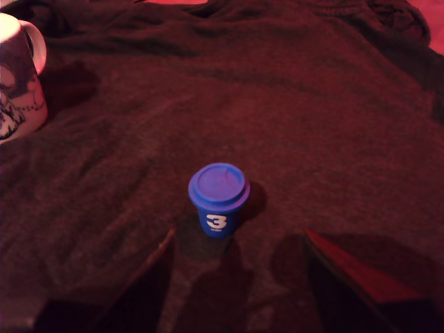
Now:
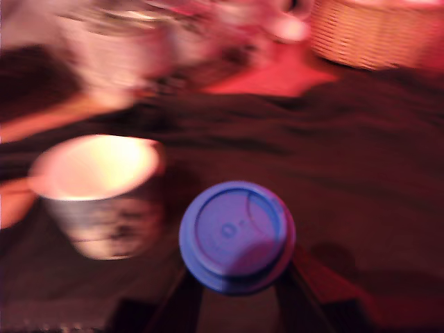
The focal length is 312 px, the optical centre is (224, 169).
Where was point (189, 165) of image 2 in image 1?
[85, 66]
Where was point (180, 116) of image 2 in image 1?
[77, 19]
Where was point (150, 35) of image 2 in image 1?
out of view
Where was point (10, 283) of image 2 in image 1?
out of view
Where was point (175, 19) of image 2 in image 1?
out of view
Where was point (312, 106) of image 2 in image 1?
[219, 12]
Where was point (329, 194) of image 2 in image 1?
[226, 86]
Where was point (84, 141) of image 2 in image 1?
out of view
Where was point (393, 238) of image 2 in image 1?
[277, 115]
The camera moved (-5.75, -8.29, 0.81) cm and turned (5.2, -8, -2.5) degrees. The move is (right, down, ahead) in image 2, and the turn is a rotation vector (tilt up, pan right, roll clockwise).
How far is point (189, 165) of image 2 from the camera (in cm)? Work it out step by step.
In image 1: (85, 66)
Lens distortion: small
With the camera's turn undone = (85, 66) rotated by (-5.2, 8, 2.5) degrees = (141, 96)
Shift in y = 96 - 165 = -69 px
Pixels from centre = 96 - 169 = -73 px
Depth = (focal length * move down - pixels from centre * move ahead) / shift = (312 * (-8.29) - (-73) * 0.81) / (-69) = (-2586.48 - (-59.13)) / (-69) = -2527.35 / (-69) = 36.6 cm
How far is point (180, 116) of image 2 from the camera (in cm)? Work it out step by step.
In image 1: (77, 19)
Lens distortion: small
With the camera's turn undone = (77, 19) rotated by (-5.2, 8, 2.5) degrees = (137, 54)
Shift in y = 54 - 116 = -62 px
Pixels from centre = 54 - 169 = -115 px
Depth = (focal length * move down - pixels from centre * move ahead) / shift = (312 * (-8.29) - (-115) * 0.81) / (-62) = (-2586.48 - (-93.15)) / (-62) = -2493.33 / (-62) = 40.2 cm
